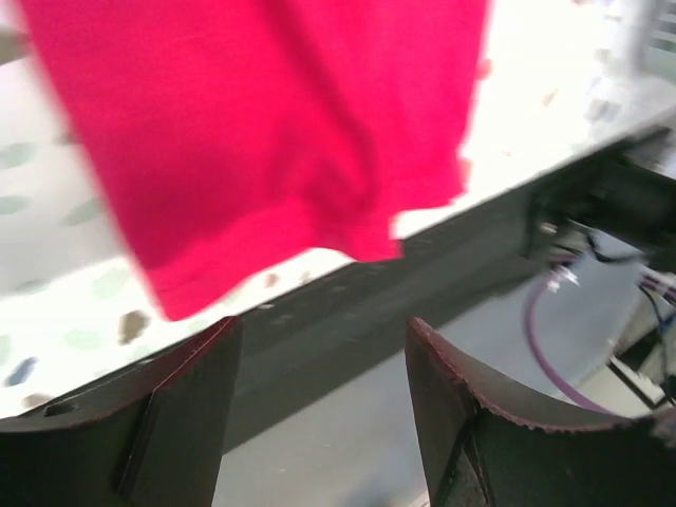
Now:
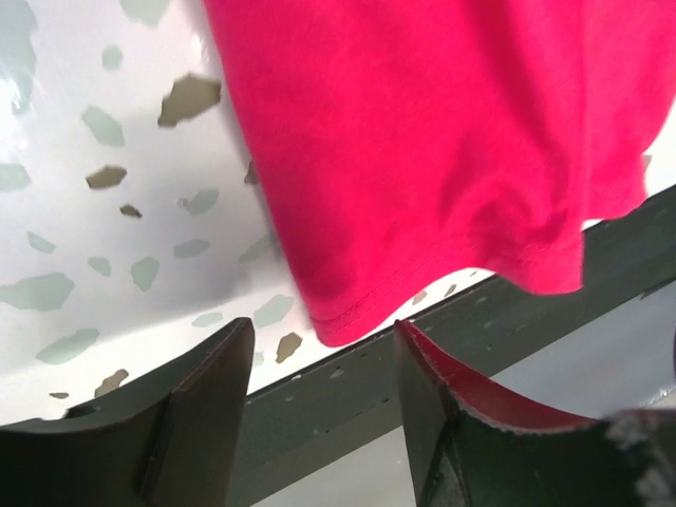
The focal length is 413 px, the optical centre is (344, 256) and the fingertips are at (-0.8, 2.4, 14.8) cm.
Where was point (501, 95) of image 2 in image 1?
[304, 83]
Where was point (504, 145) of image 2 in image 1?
[315, 125]
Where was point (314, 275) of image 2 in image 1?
[151, 244]
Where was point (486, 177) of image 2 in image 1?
[305, 155]
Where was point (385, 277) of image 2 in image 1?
[222, 249]
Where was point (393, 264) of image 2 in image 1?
[230, 237]
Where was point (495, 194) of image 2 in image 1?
[316, 170]
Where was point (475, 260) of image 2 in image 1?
[307, 233]
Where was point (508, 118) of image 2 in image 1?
[314, 103]
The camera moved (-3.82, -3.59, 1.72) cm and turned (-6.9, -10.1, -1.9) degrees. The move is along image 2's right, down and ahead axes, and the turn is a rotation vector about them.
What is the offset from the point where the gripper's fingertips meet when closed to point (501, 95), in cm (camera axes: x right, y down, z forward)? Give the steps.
Same point in image 1: (304, 83)
Lens distortion: small
Corrected for the turn = (304, 83) rotated by (6.9, 10.1, 1.9) degrees = (384, 21)
Disparity in x = 384 - 501 = -117 px
Pixels from centre = 384 - 344 = 40 px
Depth = (focal length · move right - pixels from centre · move ahead) / disparity = (413 · (-3.82) - 40 · 1.72) / (-117) = (-1577.66 - 68.8) / (-117) = -1646.46 / (-117) = 14.1 cm
Right of the camera = (x - centre x) · depth / focal length = (501 - 344) · 14.1 / 413 = 5.4 cm
Down from the camera = (y - centre y) · depth / focal length = (95 - 256) · 14.1 / 413 = -5.5 cm
Offset = (right, down, depth) - fingertips = (5.4, -5.5, 14.1) - (-0.8, 2.4, 14.8) = (6.2, -7.9, -0.7) cm
Would the fingertips close on that exact spot? no
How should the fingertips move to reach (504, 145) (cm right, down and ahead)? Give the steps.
Same point in image 1: (315, 125)
Lens distortion: small
Corrected for the turn = (315, 125) rotated by (6.9, 10.1, 1.9) degrees = (394, 67)
Disparity in x = 394 - 504 = -110 px
Pixels from centre = 394 - 344 = 50 px
Depth = (focal length · move right - pixels from centre · move ahead) / disparity = (413 · (-3.82) - 50 · 1.72) / (-110) = (-1577.66 - 86) / (-110) = -1663.66 / (-110) = 15.1 cm
Right of the camera = (x - centre x) · depth / focal length = (504 - 344) · 15.1 / 413 = 5.8 cm
Down from the camera = (y - centre y) · depth / focal length = (145 - 256) · 15.1 / 413 = -4.1 cm
Offset = (right, down, depth) - fingertips = (5.8, -4.1, 15.1) - (-0.8, 2.4, 14.8) = (6.6, -6.5, 0.3) cm
Would the fingertips close on that exact spot? no
